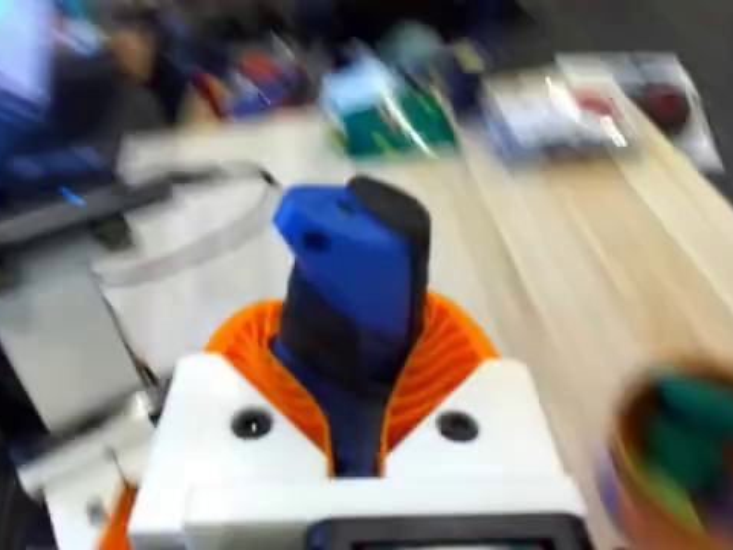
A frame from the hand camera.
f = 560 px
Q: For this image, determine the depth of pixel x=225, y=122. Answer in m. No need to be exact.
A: 1.01
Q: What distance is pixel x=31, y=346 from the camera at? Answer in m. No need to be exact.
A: 0.30
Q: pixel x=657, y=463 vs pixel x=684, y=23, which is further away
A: pixel x=684, y=23
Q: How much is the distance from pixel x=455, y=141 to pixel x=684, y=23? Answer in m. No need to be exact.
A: 2.55
